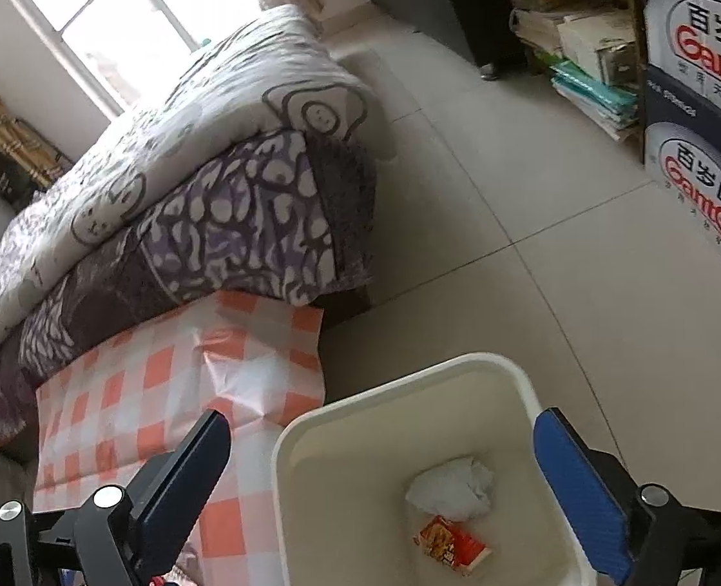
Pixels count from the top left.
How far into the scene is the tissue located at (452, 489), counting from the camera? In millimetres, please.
I'd say 427 millimetres.
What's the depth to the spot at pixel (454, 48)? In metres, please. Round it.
Around 1.04 metres.
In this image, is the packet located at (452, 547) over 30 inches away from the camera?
No
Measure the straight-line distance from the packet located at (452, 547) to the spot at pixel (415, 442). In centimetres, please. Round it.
Around 16 centimetres, point to point.
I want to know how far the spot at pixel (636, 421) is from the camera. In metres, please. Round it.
Approximately 0.41 metres.
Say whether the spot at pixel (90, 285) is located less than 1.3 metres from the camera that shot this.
Yes
